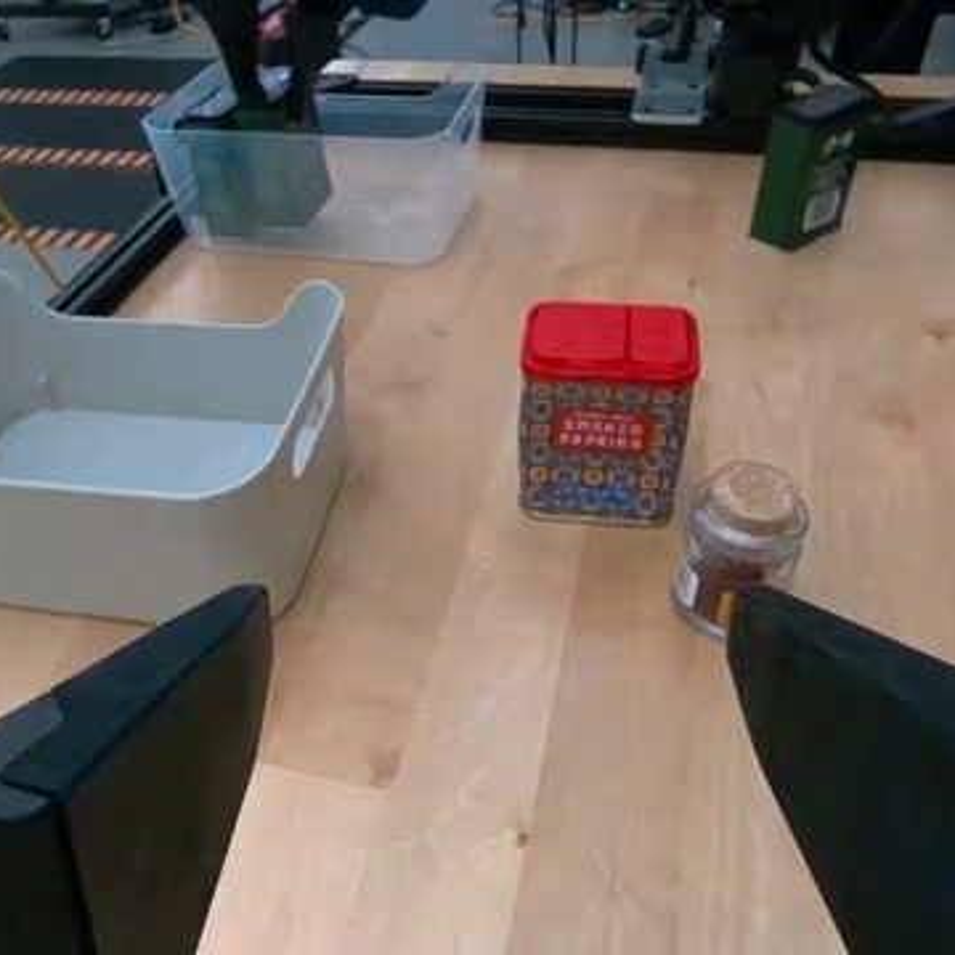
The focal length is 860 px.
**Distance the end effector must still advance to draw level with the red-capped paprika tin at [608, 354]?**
21.9 cm.

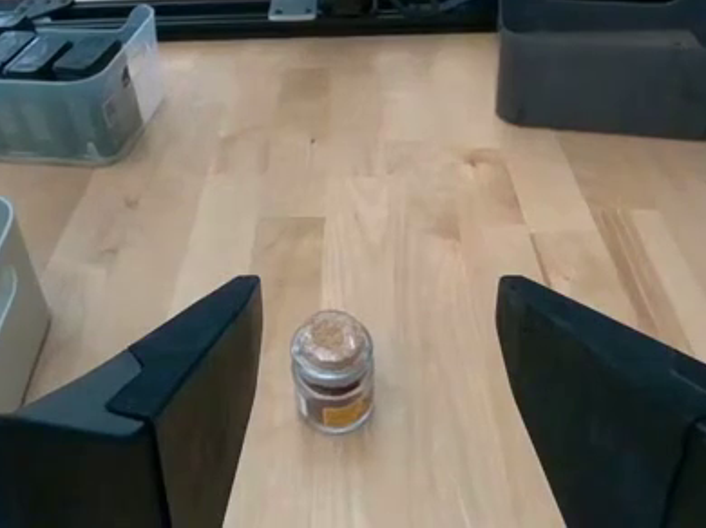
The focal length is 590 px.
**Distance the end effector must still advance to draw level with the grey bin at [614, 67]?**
35.4 cm.

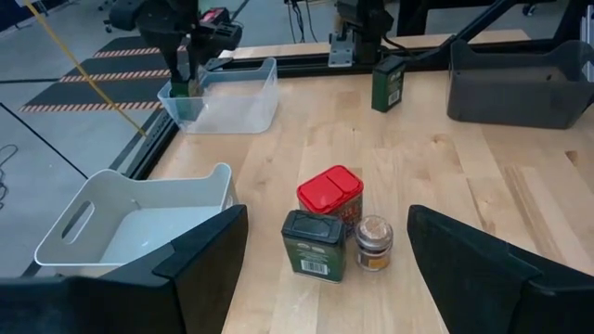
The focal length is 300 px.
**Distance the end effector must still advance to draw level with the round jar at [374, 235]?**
16.3 cm.

